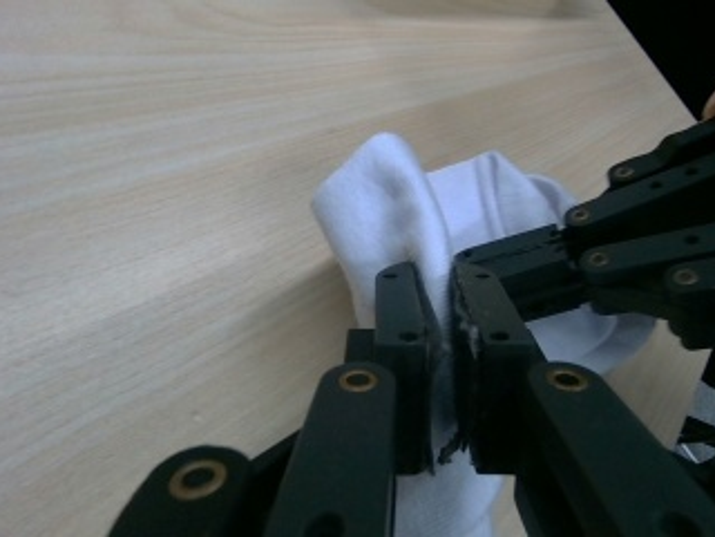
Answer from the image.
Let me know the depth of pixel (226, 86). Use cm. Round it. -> 17
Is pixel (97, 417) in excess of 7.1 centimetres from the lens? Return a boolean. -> true
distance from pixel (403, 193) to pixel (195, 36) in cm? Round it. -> 11
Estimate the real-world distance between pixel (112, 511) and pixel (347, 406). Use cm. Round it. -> 7
